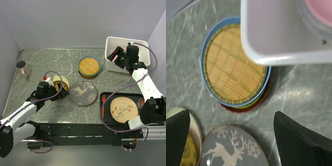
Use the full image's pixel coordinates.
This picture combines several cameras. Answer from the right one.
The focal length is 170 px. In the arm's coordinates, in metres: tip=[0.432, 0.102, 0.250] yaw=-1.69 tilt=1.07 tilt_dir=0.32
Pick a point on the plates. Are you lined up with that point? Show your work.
Plates: at (232, 145)
Going straight down, the gripper lands at: (309, 107)
Offset right in the picture ≈ -0.182 m
Offset up in the picture ≈ -0.099 m
Picture right, in the arm's axes = (cos(yaw), sin(yaw)) = (cos(-1.69), sin(-1.69)) = (-0.119, -0.993)
Picture up, in the arm's axes = (-sin(yaw), cos(yaw)) = (0.993, -0.119)
Move = offset right · picture right + offset up · picture up = -0.182 · (-0.119, -0.993) + (-0.099) · (0.993, -0.119) = (-0.077, 0.193) m
Target = tip + move = (0.432, 0.102) + (-0.077, 0.193) = (0.355, 0.295) m
Length of the move = √((-0.077)² + 0.193²) = 0.208 m
Lined up (within 0.02 m)? 0.208 ≥ 0.02, so no
